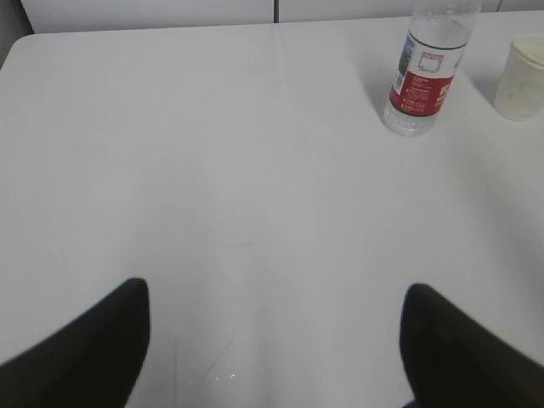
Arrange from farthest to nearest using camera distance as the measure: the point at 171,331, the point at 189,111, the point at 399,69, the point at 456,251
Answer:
the point at 189,111 → the point at 399,69 → the point at 456,251 → the point at 171,331

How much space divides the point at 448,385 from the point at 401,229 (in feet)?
1.037

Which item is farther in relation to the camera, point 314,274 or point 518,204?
point 518,204

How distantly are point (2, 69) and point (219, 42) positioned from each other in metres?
0.290

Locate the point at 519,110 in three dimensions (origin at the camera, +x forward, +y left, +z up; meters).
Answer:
(0.490, -0.288, 0.093)

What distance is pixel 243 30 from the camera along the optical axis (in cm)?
63.1

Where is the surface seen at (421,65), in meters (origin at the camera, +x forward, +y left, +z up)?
(0.407, -0.144, 0.120)

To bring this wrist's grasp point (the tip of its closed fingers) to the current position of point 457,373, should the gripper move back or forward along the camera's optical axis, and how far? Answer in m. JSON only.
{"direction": "back", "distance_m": 0.031}

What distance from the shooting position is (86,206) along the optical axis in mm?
411

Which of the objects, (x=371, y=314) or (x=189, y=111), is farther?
(x=189, y=111)

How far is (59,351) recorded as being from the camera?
80 millimetres

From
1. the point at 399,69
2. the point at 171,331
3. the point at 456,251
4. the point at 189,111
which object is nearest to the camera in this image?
the point at 171,331

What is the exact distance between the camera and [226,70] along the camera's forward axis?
0.564 metres

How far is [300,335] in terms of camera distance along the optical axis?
1.087 feet

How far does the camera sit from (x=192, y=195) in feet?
1.387

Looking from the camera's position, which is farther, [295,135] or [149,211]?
[295,135]

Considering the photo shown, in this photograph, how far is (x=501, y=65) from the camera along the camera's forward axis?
1.900 ft

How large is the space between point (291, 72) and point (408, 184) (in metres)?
0.230

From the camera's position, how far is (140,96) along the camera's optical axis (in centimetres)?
52.5

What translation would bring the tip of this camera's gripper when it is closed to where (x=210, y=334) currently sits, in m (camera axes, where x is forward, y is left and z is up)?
(0.211, 0.051, -0.082)

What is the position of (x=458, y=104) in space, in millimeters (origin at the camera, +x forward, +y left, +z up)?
(522, -231, 106)

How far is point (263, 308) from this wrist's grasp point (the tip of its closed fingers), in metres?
0.234

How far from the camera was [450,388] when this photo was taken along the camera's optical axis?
0.093m

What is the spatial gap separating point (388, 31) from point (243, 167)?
1.146 feet

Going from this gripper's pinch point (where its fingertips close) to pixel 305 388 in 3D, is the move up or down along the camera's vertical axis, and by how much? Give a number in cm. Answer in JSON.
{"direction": "down", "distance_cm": 11.3}

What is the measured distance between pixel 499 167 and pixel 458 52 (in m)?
0.140

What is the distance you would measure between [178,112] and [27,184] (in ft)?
0.588
